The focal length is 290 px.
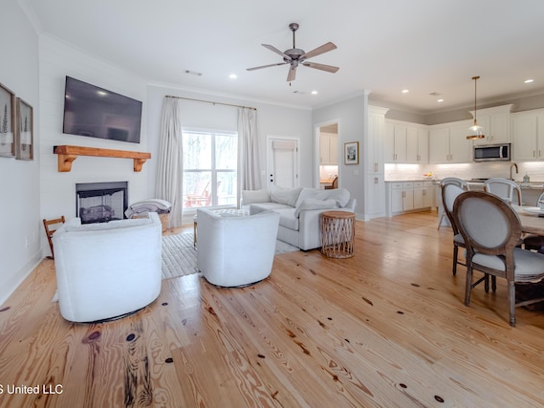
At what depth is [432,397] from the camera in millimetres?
1393

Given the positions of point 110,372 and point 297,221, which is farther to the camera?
point 297,221

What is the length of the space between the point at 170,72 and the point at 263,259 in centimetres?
406

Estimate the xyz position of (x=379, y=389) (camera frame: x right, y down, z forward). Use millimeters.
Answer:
(559, 964, 1464)

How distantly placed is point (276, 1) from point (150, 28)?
1683 mm

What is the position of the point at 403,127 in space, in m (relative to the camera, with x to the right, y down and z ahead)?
(3.62, -2.09, 7.68)

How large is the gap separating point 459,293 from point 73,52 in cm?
574

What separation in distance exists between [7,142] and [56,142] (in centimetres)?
156

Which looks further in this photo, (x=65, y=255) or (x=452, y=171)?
(x=452, y=171)

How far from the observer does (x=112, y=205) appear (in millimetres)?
5104

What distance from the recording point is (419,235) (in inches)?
195

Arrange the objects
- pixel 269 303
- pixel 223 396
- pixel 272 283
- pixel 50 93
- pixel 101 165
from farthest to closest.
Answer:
pixel 101 165 → pixel 50 93 → pixel 272 283 → pixel 269 303 → pixel 223 396

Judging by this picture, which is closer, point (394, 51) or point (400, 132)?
point (394, 51)

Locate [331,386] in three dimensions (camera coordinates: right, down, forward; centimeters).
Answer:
(32, 96, 150)

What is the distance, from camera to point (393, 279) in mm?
2978

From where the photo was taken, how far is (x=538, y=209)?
2.55 metres

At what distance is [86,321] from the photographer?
7.20 ft

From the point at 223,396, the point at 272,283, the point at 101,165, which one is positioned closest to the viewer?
the point at 223,396

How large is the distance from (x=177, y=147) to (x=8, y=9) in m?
3.22

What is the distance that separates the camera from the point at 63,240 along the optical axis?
2.05 metres

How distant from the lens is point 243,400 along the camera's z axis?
142cm

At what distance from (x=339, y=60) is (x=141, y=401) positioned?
489 cm

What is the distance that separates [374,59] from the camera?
454 cm
